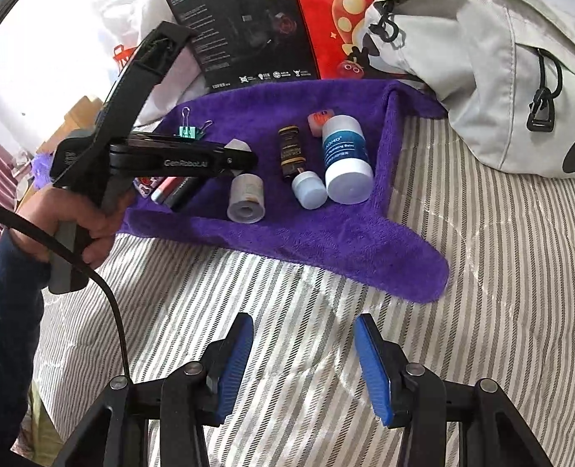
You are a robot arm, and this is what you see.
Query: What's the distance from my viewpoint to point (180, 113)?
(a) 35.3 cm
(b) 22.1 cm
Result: (a) 35.3 cm
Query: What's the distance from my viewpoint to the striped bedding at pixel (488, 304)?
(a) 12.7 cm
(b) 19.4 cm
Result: (a) 12.7 cm
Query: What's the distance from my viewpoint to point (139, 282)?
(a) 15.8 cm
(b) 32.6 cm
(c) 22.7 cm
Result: (c) 22.7 cm
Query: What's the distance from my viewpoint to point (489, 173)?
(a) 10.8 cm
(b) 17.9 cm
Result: (b) 17.9 cm
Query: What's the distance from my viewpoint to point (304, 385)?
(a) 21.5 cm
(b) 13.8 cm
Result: (b) 13.8 cm
